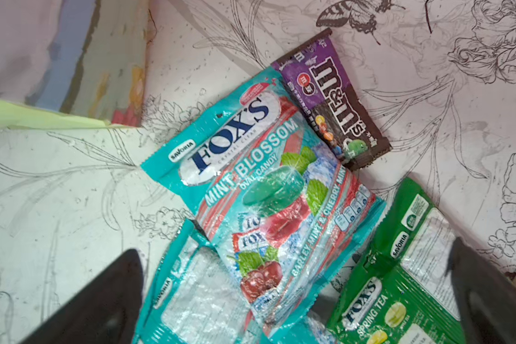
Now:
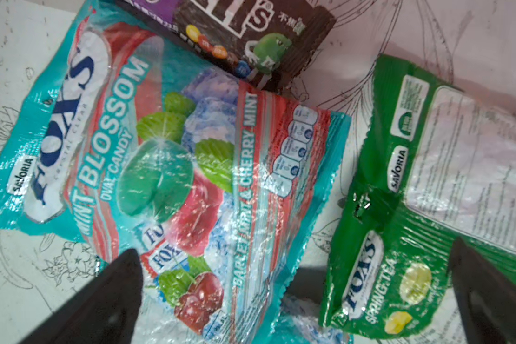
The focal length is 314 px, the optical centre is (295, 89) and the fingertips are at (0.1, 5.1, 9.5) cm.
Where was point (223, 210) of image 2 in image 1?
[303, 224]
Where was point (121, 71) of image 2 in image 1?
[283, 123]
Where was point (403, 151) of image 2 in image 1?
[405, 235]
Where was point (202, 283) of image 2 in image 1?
[269, 266]
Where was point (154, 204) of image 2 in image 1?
[263, 203]
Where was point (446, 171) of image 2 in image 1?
[428, 254]
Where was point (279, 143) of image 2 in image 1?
[350, 199]
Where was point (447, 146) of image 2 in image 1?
[431, 240]
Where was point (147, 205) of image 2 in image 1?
[258, 202]
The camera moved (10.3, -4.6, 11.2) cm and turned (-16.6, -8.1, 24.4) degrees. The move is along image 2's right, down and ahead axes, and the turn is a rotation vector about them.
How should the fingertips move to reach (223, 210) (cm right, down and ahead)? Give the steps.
Same point in image 1: (303, 224)
Lens distortion: small
Without the rotation = (303, 224) rotated by (16.6, 8.1, -24.4) degrees = (379, 107)
Disparity in x = 379 − 223 = 156 px
Pixels from centre = 379 − 295 = 84 px
Depth = (focal length × move right − pixels from centre × move ahead) / disparity = (314 × 10.3 − 84 × 11.2) / 156 = (3234.2 − 940.8) / 156 = 2293.4 / 156 = 14.7 cm
Right of the camera ≈ -3.4 cm
Down from the camera ≈ 5.3 cm
Offset = (right, down, depth) − fingertips = (-3.4, 5.3, 14.7) − (0.1, 5.1, 9.5) = (-3.5, 0.2, 5.2) cm
Would closing now pinch that exact spot? no
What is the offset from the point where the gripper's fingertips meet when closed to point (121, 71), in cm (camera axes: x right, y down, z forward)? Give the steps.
Same point in image 1: (283, 123)
Lens distortion: small
Without the rotation = (283, 123) rotated by (16.6, 8.1, -24.4) degrees = (323, 26)
Disparity in x = 323 − 121 = 202 px
Pixels from centre = 323 − 295 = 28 px
Depth = (focal length × move right − pixels from centre × move ahead) / disparity = (314 × 10.3 − 28 × 11.2) / 202 = (3234.2 − 313.6) / 202 = 2920.6 / 202 = 14.5 cm
Right of the camera = (x − centre x) × depth / focal length = (121 − 295) × 14.5 / 314 = -8.0 cm
Down from the camera = (y − centre y) × depth / focal length = (71 − 89) × 14.5 / 314 = -0.8 cm
Offset = (right, down, depth) − fingertips = (-8.0, -0.8, 14.5) − (0.1, 5.1, 9.5) = (-8.1, -5.9, 5.0) cm
Would closing now pinch that exact spot? no
